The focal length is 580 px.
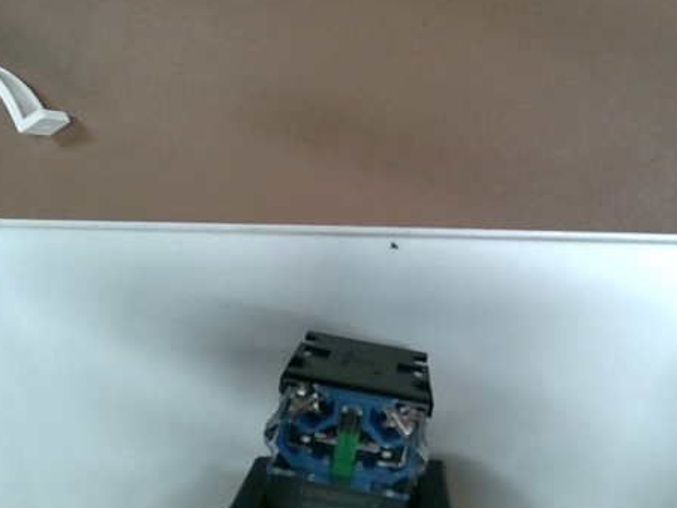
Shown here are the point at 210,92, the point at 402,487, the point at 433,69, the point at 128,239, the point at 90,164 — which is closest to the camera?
the point at 402,487

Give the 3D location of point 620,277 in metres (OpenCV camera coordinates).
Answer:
(0.068, 0.006, 0.135)

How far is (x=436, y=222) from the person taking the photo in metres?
0.369

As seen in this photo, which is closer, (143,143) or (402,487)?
(402,487)

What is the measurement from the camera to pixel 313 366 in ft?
0.432

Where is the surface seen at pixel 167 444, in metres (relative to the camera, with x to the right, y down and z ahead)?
(-0.059, 0.066, 0.202)

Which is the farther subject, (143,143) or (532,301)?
(143,143)

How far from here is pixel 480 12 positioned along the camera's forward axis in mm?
358

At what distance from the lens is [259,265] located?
0.178 metres

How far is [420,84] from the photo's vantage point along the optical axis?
14.56 inches

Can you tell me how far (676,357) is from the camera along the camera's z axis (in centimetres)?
13.7

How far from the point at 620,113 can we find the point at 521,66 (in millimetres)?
66

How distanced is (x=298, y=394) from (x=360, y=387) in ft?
0.053

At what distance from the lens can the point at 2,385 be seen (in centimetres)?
21.8

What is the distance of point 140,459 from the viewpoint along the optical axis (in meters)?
0.207

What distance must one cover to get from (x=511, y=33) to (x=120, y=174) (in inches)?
11.21

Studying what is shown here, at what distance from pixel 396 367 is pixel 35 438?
15.5 centimetres
